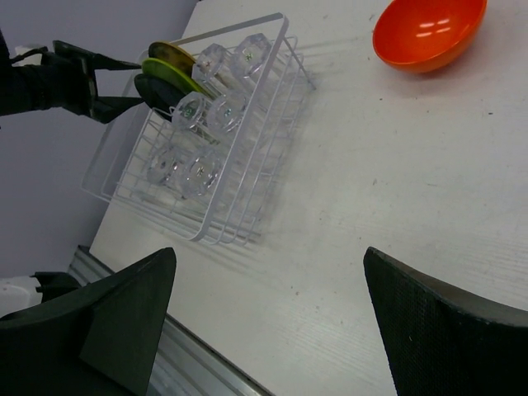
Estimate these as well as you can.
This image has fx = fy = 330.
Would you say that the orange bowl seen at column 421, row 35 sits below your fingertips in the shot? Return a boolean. false
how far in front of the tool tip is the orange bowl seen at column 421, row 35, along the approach 31 cm
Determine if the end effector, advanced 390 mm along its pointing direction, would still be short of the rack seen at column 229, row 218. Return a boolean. false
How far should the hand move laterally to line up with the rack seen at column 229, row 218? left: 6 cm
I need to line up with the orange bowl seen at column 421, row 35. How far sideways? right: 18 cm
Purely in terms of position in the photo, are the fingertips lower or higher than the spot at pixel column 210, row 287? higher
